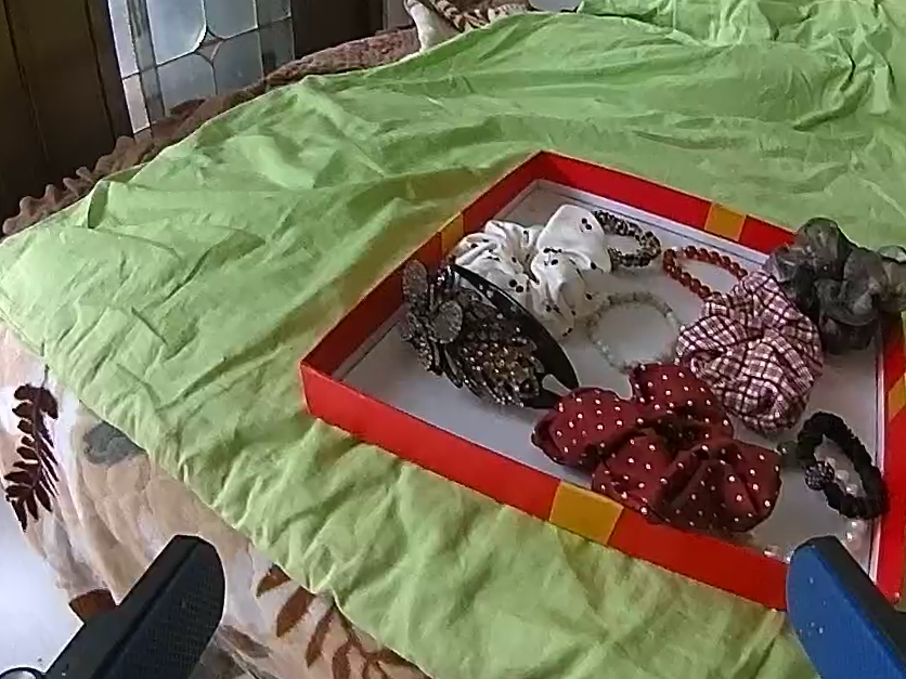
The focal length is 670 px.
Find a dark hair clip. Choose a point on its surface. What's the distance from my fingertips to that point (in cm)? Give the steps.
Where the fingertips would meet: at (506, 521), depth ≈ 13.1 cm
Dark hair clip: at (487, 335), depth ≈ 28.4 cm
Forward = object depth - fingertip depth = 28.4 - 13.1 = 15.3 cm
Right of the fingertips ≈ -0.9 cm
Down from the fingertips ≈ -4.0 cm
Total distance = √(forward² + right² + down²) = √(15.3² + (-0.9)² + (-4.0)²) = 15.8 cm
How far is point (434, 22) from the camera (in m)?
0.72
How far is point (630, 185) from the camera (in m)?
0.44
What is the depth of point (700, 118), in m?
0.60
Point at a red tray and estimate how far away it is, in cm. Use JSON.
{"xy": [454, 438], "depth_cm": 25.3}
